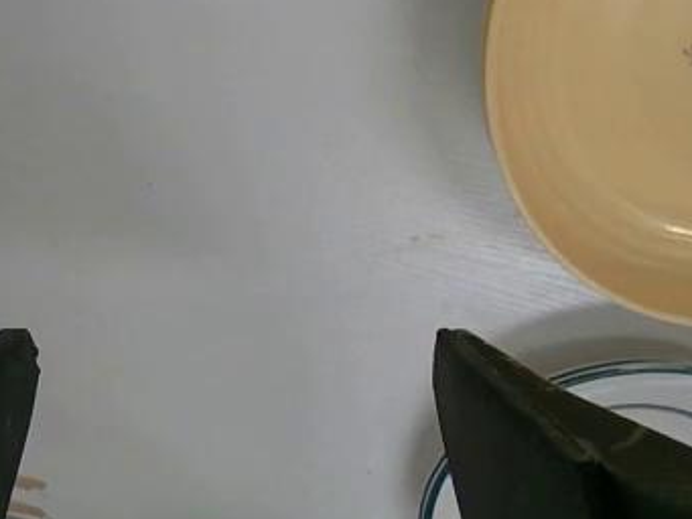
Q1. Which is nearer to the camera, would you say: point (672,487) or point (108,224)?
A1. point (672,487)

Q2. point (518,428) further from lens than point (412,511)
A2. no

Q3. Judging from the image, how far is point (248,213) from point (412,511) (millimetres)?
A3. 175

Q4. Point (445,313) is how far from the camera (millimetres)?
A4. 338

